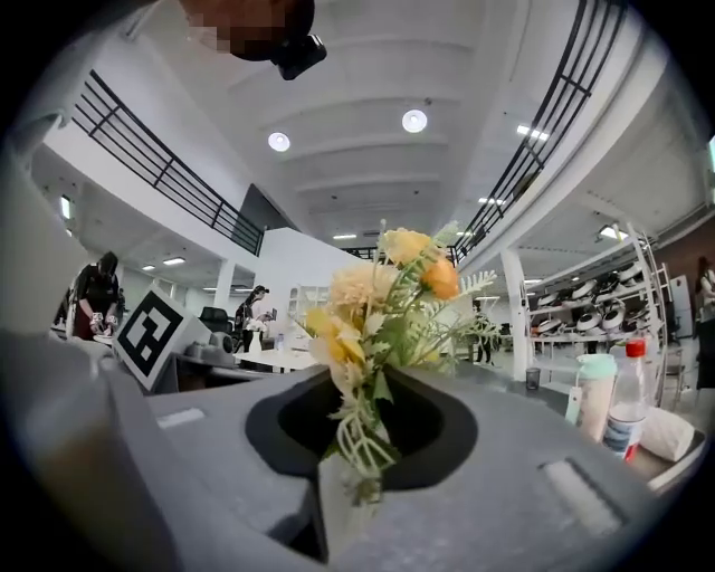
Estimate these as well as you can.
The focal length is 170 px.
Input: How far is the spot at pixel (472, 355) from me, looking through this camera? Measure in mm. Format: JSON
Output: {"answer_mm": 4869}
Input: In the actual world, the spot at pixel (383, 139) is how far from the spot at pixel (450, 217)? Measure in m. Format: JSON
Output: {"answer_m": 3.618}
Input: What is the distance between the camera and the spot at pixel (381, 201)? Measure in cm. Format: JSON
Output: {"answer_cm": 678.9}
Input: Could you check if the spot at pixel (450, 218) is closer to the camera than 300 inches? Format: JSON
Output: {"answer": true}
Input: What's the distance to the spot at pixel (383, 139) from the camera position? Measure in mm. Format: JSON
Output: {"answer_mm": 4320}
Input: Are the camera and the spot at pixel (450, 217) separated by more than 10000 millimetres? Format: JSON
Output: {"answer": false}
